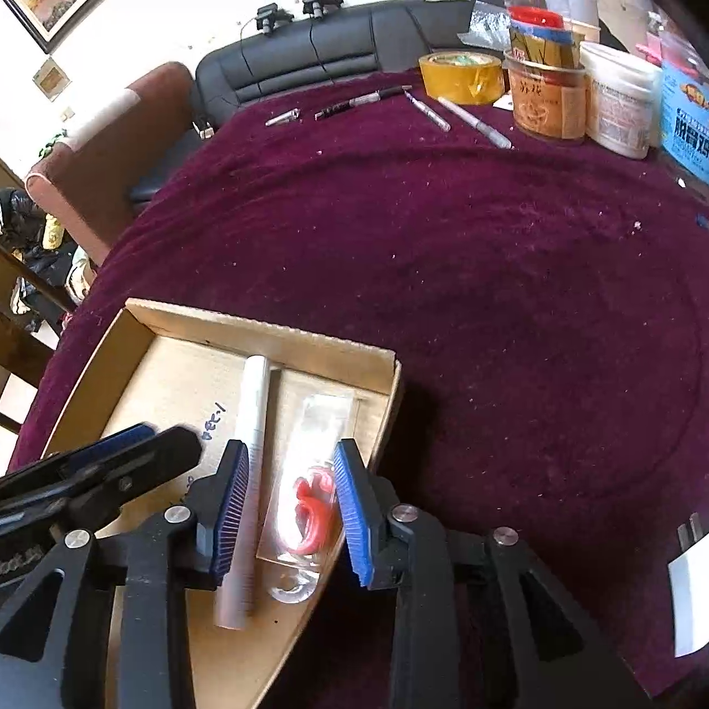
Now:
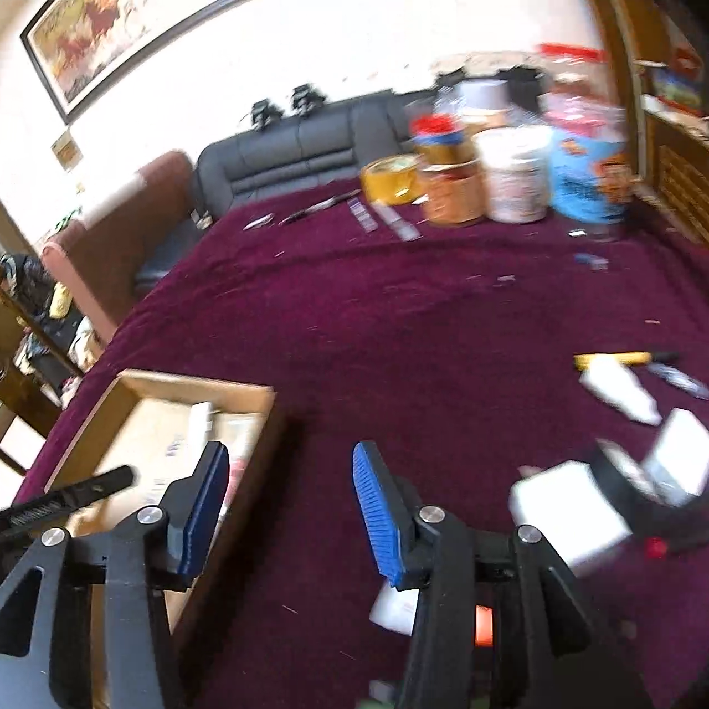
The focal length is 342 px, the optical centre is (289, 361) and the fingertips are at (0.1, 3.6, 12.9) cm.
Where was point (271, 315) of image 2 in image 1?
[322, 233]
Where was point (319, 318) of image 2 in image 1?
[399, 239]
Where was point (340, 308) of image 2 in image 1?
[426, 228]
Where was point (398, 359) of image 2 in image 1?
[531, 313]
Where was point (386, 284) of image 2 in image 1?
[485, 202]
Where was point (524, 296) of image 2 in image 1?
[656, 253]
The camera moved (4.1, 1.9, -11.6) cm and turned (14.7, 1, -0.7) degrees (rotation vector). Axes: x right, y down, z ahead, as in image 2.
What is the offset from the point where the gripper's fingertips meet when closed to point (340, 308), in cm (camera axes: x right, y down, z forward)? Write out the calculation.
Match in image 1: (426, 228)
Lens distortion: too large to triangulate
Depth: about 33.7 cm
Right of the camera: about 5.2 cm
Down from the camera: about -5.3 cm
From the fingertips = (right, down, depth) - fingertips = (5.2, -5.3, 33.7) - (0.1, 3.6, 12.9) = (5.1, -8.9, 20.8) cm
Would the fingertips close on that exact spot? no
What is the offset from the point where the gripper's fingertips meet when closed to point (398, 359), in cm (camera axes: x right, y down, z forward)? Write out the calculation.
Match in image 1: (531, 313)
Lens distortion: too large to triangulate
Depth: about 26.7 cm
Right of the camera: about 8.9 cm
Down from the camera: about -0.1 cm
From the fingertips = (right, down, depth) - fingertips = (8.9, -0.1, 26.7) - (0.1, 3.6, 12.9) = (8.8, -3.7, 13.8) cm
Would the fingertips close on that exact spot? no
